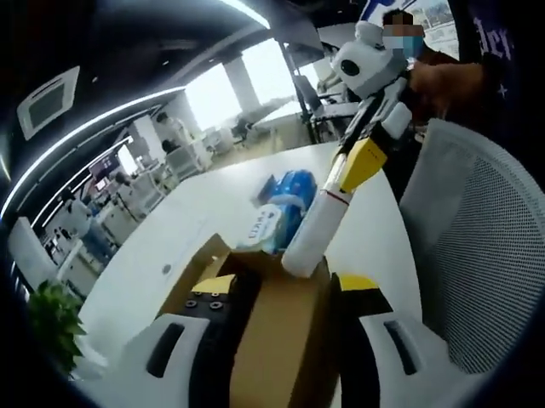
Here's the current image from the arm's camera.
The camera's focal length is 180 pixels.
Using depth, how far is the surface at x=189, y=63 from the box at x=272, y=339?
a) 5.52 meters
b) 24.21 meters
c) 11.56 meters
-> a)
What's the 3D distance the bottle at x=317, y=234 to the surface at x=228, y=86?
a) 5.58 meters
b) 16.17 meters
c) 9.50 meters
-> a)
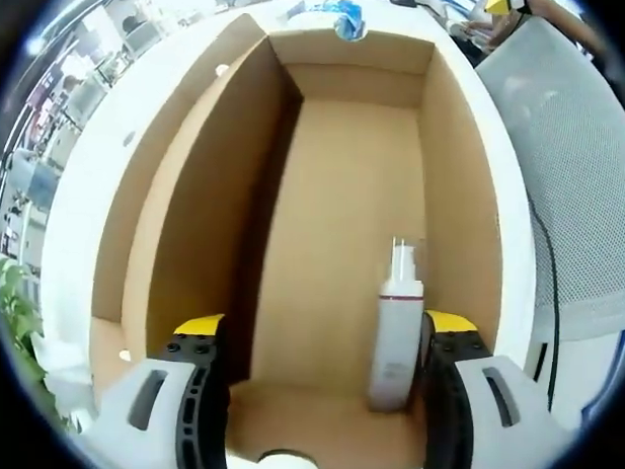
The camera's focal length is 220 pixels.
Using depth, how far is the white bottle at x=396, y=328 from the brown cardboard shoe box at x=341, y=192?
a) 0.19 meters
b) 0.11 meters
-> b)
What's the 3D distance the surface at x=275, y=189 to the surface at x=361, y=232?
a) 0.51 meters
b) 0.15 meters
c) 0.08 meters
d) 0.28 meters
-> c)
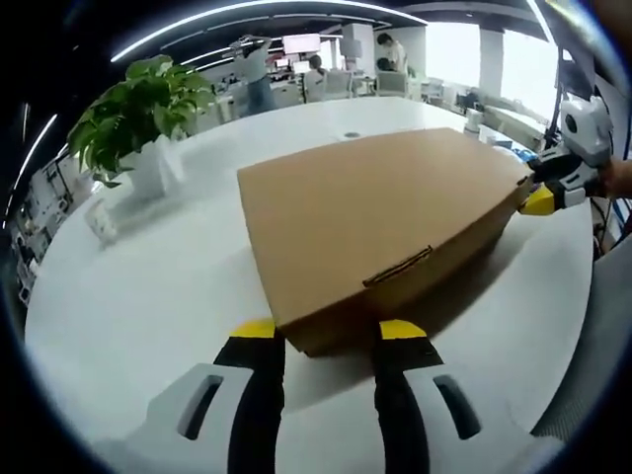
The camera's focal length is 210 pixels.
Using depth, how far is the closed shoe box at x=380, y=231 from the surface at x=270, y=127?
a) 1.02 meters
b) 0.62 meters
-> b)
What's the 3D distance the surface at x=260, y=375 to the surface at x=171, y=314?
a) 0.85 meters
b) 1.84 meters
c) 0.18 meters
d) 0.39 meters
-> c)
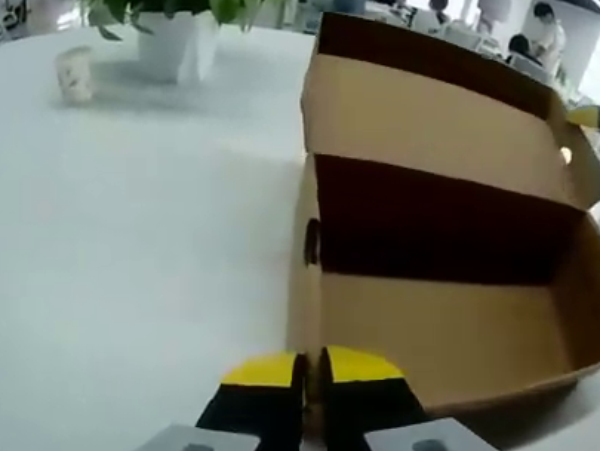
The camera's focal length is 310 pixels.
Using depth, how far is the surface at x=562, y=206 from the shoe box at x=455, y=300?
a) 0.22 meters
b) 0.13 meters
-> b)
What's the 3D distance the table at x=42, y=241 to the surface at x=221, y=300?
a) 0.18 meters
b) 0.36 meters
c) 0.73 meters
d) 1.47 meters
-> a)
